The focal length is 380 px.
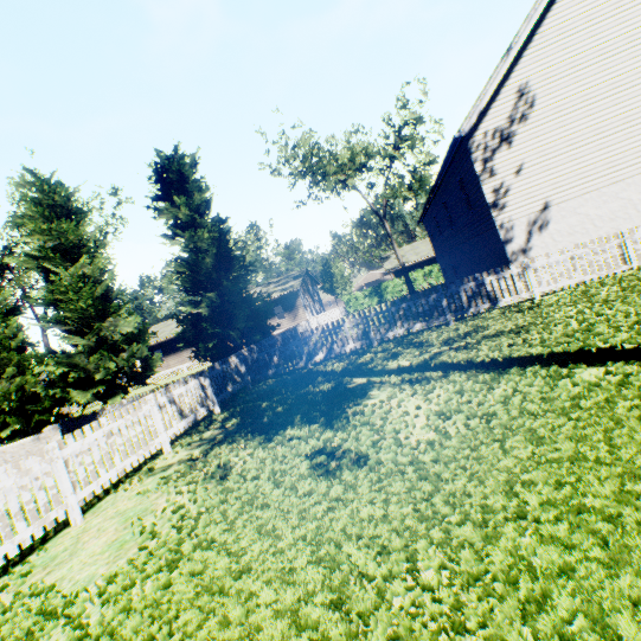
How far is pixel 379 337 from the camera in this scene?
1342cm

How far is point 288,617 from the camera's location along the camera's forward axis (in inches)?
114

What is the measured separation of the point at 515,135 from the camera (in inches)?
502

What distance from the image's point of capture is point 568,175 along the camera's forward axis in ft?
41.4

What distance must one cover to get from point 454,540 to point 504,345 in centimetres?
586

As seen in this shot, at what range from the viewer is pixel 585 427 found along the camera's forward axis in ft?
13.1

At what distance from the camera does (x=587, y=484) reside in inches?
122

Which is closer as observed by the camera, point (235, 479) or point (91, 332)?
point (235, 479)

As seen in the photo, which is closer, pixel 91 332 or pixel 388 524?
pixel 388 524

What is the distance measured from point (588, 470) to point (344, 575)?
7.22 ft

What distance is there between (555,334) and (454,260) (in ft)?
57.1

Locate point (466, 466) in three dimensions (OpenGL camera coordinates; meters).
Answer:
(1.48, -1.47, -4.00)

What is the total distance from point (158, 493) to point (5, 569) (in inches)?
85.3

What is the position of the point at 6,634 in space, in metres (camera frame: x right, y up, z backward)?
(-3.22, -3.20, -3.97)

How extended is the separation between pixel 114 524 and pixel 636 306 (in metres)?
9.84

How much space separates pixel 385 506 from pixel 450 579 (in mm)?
1144

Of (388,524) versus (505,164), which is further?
(505,164)

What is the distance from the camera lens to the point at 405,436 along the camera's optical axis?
5240 mm

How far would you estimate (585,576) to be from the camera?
2396 mm

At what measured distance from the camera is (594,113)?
1226 centimetres

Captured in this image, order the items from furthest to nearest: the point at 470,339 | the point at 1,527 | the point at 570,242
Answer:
the point at 570,242
the point at 470,339
the point at 1,527

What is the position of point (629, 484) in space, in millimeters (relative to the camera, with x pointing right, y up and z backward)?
(2322, -1219, -2993)

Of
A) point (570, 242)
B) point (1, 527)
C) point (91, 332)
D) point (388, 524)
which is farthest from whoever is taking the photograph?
point (91, 332)
